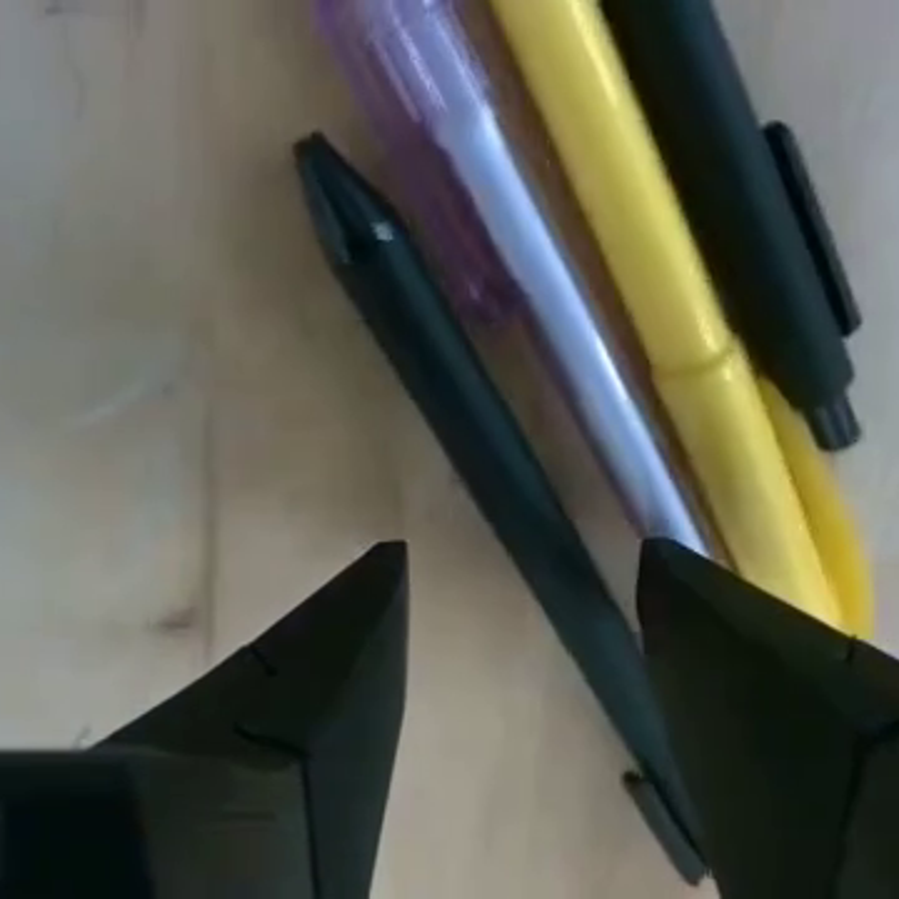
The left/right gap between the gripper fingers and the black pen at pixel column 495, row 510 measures 6 mm left.
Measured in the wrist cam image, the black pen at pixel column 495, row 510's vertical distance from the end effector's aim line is 10 mm up.
